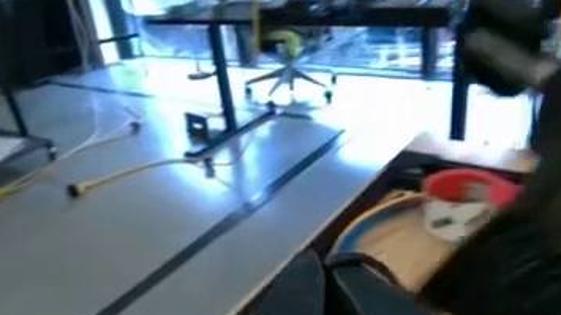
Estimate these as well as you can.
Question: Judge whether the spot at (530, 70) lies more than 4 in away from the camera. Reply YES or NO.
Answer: YES

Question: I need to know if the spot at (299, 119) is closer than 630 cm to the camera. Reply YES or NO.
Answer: YES

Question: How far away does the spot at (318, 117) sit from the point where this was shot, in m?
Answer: Looks like 3.426 m.

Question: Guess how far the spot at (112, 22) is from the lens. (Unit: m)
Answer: Around 4.685 m.

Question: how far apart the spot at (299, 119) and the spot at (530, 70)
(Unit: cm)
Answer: ~320.4 cm

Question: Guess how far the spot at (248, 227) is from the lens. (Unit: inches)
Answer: That's 89.5 in.

